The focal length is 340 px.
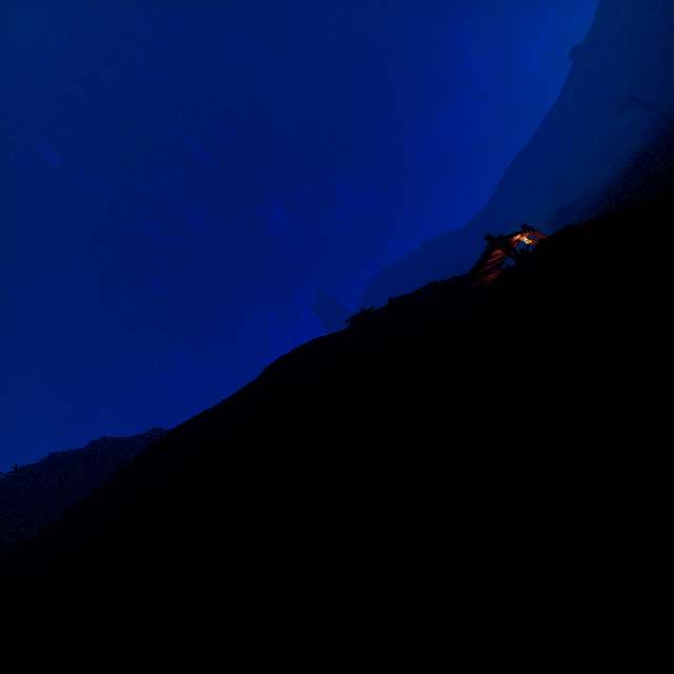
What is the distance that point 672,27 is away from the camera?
4809 centimetres

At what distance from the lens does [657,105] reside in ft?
164

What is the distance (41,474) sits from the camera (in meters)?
26.0

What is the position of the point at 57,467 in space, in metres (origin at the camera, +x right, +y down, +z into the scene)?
(-22.44, 10.44, 27.05)

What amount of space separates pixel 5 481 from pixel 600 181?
8092 centimetres

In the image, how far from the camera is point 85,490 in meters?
23.5

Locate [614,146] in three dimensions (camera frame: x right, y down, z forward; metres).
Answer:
(47.99, -32.87, 58.28)

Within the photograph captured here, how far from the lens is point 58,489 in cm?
2414

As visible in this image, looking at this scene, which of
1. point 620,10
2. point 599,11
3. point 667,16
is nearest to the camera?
point 667,16

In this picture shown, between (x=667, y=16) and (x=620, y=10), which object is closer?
(x=667, y=16)

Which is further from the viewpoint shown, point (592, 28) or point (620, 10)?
point (592, 28)

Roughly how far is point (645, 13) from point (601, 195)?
46297mm

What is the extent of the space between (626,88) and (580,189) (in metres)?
18.1

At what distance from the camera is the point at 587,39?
2933 inches

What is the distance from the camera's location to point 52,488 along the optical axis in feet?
79.7

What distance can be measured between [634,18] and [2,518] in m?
105

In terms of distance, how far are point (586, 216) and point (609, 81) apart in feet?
173

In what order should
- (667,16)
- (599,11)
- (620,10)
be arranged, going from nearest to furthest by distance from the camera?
(667,16), (620,10), (599,11)

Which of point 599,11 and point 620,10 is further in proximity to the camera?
point 599,11

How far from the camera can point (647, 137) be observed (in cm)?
4325

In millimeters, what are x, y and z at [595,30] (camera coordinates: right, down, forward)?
(55046, -65360, 71750)

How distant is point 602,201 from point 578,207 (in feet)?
79.1

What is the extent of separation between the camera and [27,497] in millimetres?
23406
